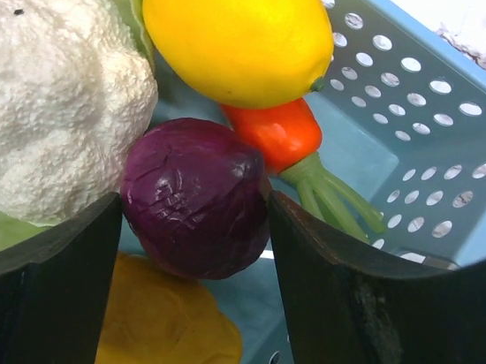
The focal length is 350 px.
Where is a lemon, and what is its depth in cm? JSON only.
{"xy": [237, 18], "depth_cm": 11.4}
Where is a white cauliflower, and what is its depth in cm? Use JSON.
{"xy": [41, 89], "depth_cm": 12.7}
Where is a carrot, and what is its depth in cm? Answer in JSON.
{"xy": [286, 132], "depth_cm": 16.9}
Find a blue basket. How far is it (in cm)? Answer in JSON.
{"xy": [402, 107], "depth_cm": 16.6}
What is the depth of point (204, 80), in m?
0.13
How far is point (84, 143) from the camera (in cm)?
13.9
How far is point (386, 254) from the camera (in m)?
0.08
